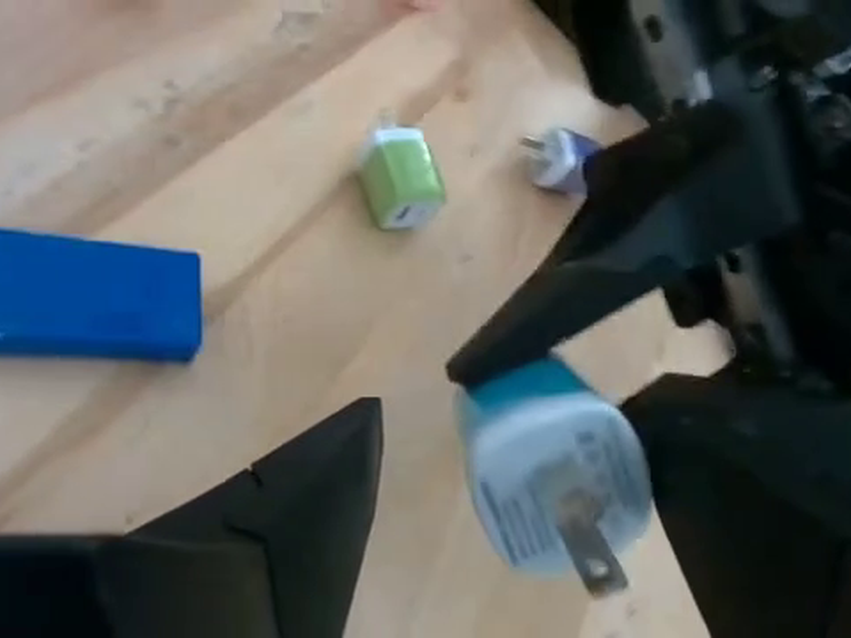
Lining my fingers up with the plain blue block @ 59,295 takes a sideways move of 5 inches left.
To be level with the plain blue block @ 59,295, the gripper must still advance 2 inches.
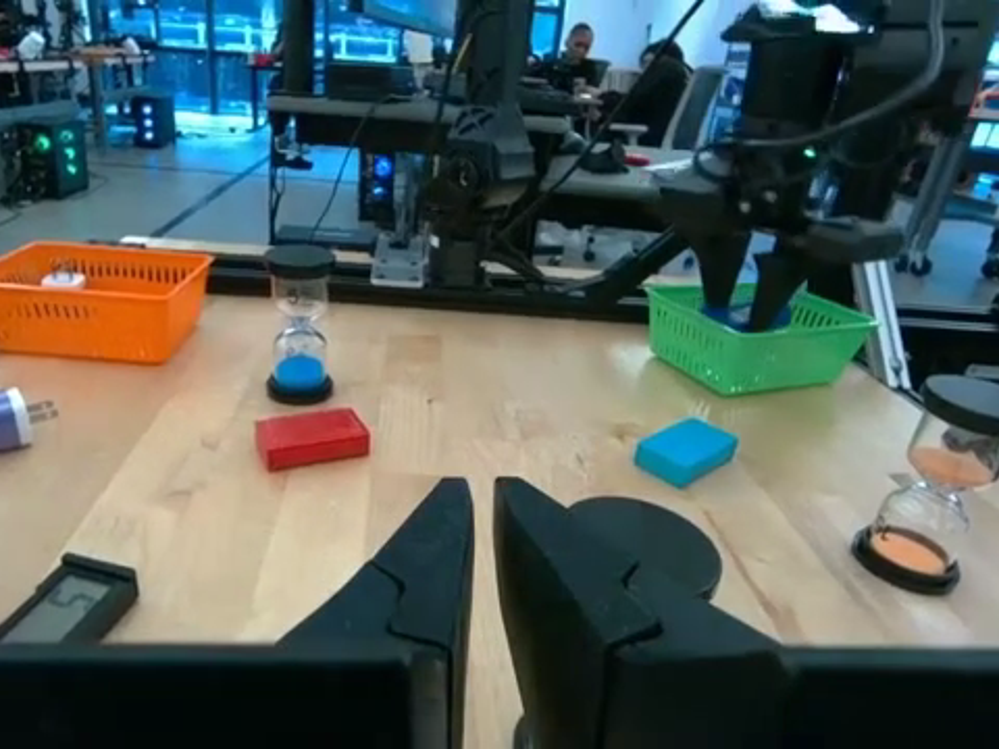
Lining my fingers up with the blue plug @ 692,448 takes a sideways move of 6 inches right.
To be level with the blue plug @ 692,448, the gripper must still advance 11 inches.
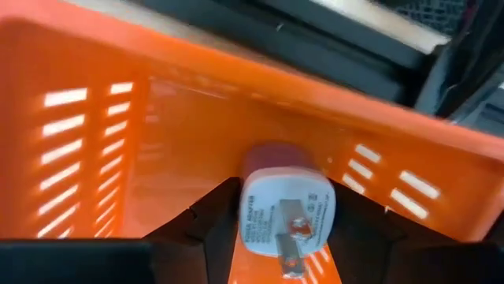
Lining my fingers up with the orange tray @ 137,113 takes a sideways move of 2 inches left.
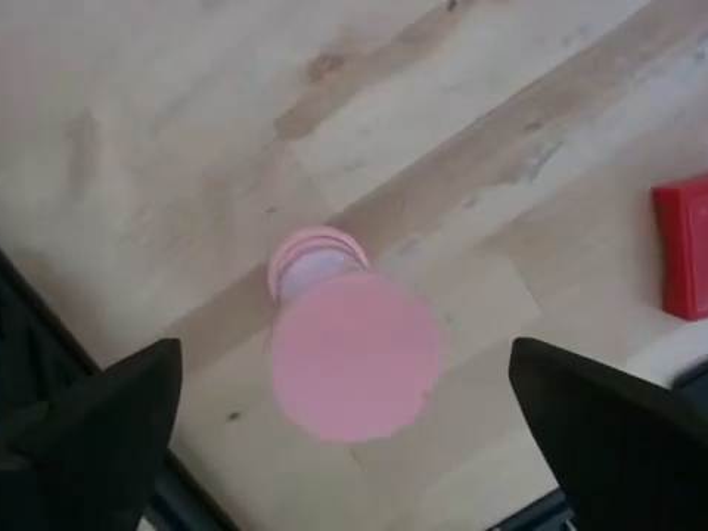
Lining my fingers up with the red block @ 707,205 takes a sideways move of 6 inches right.
